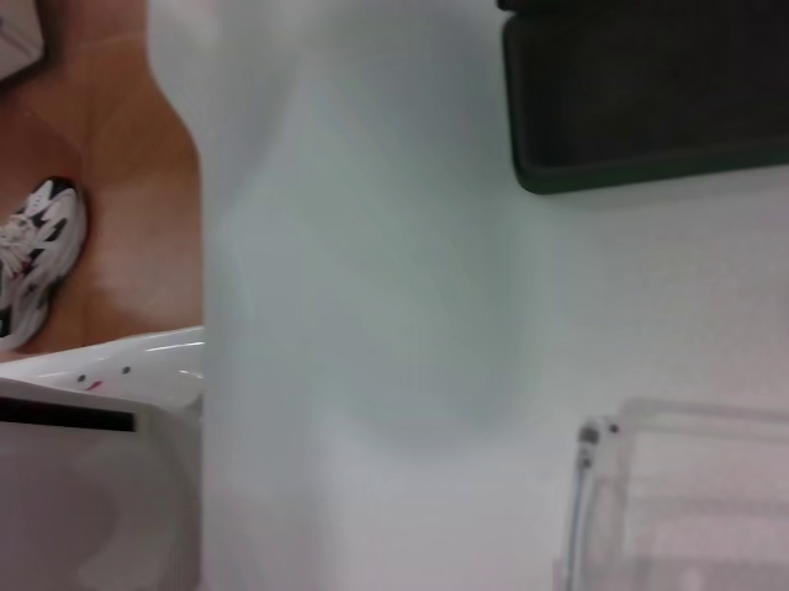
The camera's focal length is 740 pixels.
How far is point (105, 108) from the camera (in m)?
1.26
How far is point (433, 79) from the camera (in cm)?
28.9
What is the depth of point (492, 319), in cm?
26.4
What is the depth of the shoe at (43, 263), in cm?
118.3
